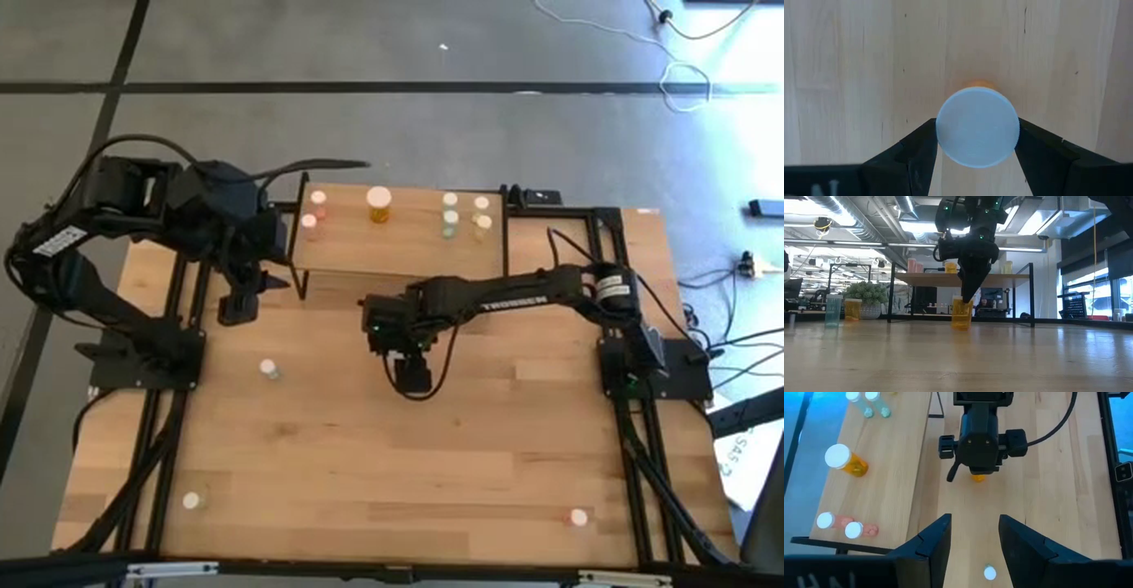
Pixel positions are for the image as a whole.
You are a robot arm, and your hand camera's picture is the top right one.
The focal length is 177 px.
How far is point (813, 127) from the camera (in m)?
0.17
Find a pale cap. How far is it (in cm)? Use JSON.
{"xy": [977, 126], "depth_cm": 9.0}
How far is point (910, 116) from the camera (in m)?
0.16
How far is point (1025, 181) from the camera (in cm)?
16.2
